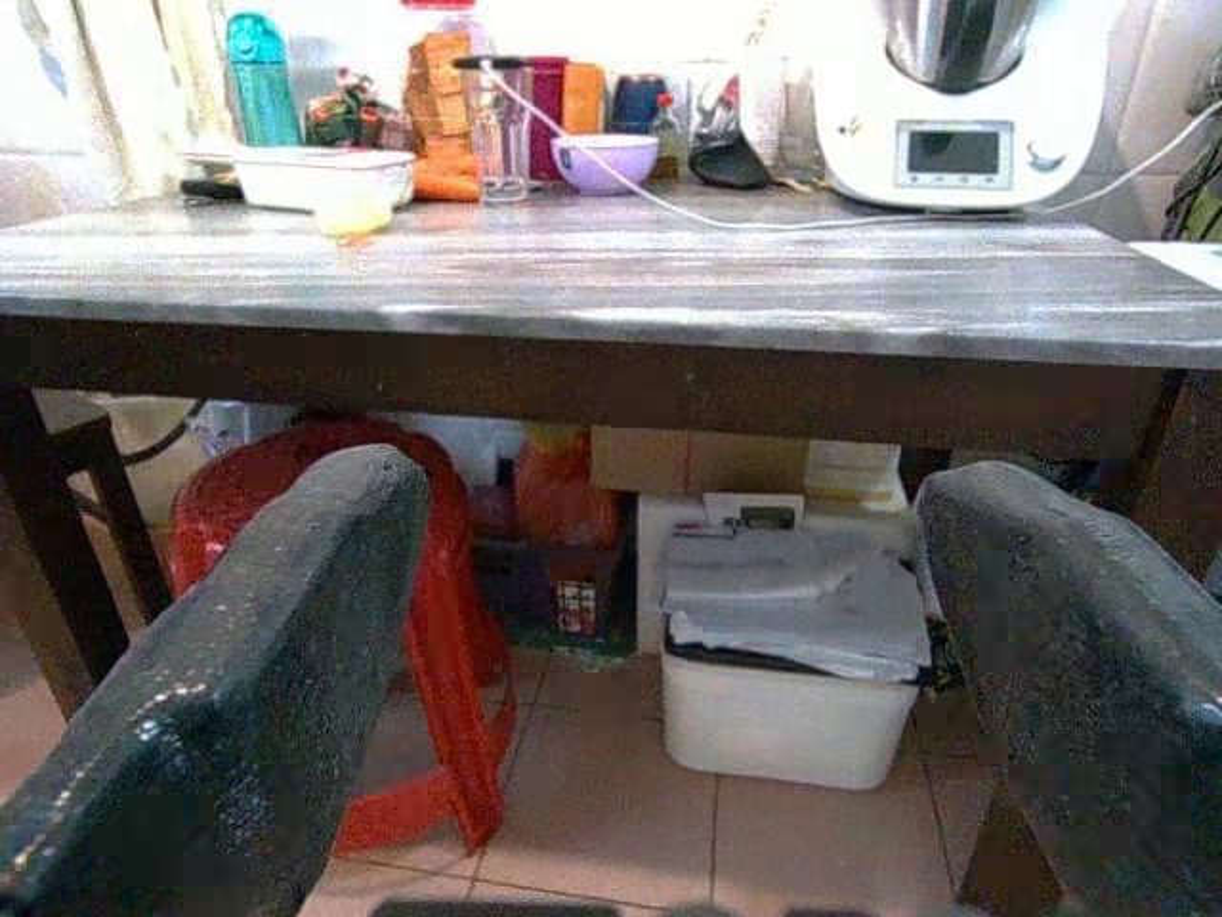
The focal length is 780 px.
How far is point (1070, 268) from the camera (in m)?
0.632
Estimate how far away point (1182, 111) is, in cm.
101.1
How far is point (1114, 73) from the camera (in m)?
1.009
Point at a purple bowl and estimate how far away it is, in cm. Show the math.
Location: (631, 153)
Edges: (556, 164), (653, 164)
Span in pixels = 653 − 556 = 97 px
Actual span ≈ 11.9 cm
Distance = focal length × actual span / span in pixels = 780 × 11.9 / 97 = 95.7 cm
